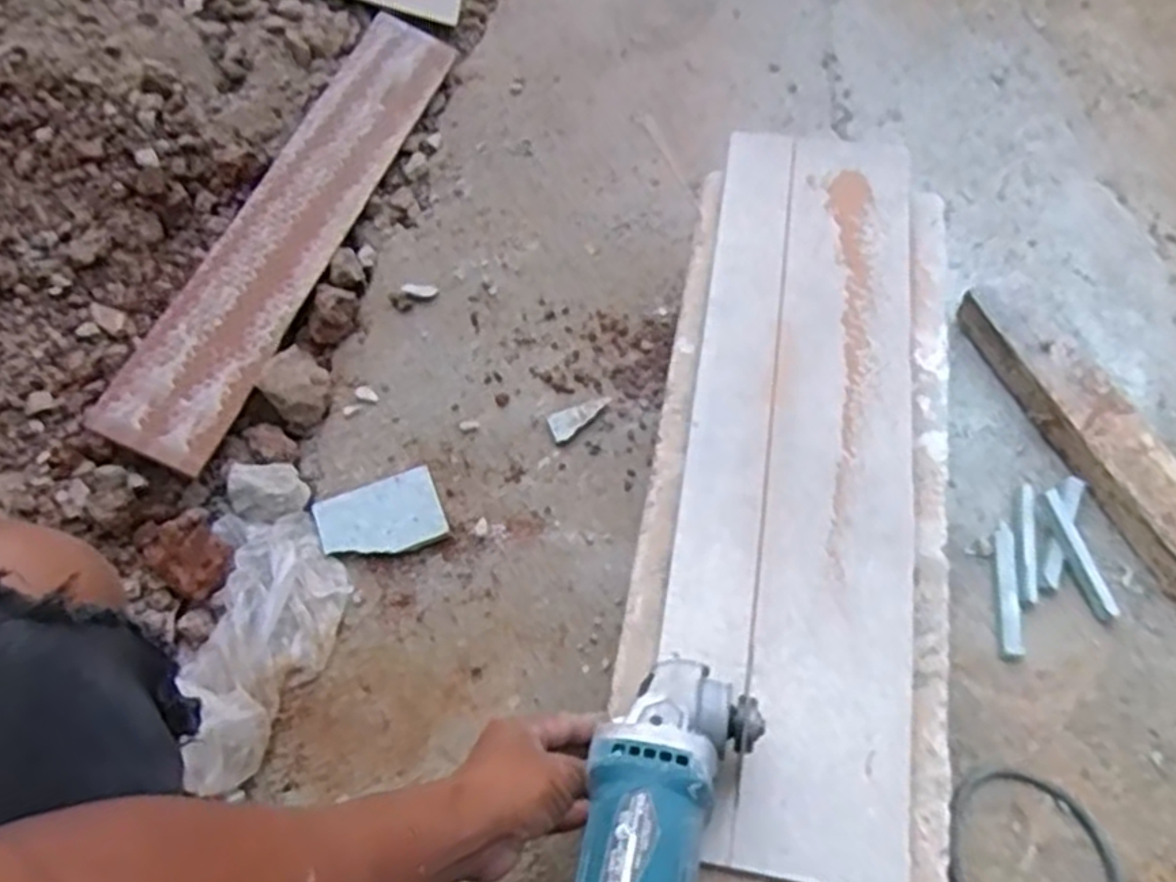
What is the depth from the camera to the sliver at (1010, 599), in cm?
69.4
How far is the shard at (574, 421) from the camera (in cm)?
81.1
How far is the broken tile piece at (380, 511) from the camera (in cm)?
77.3
